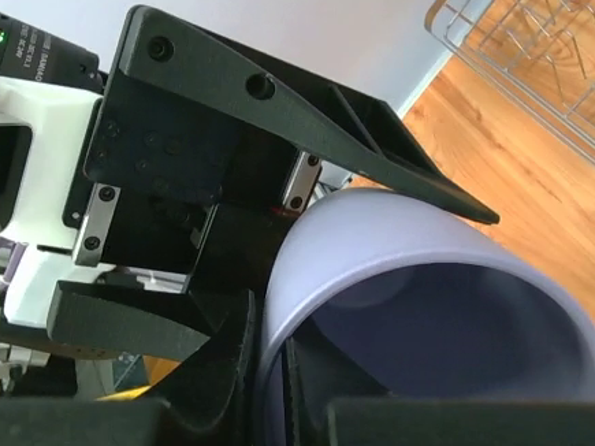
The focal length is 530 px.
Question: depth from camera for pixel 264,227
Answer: 8.2 inches

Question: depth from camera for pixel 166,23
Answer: 6.1 inches

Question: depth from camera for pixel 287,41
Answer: 28.6 inches

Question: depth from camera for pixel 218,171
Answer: 7.7 inches

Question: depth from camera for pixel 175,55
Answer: 6.2 inches

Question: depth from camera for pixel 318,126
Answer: 6.4 inches

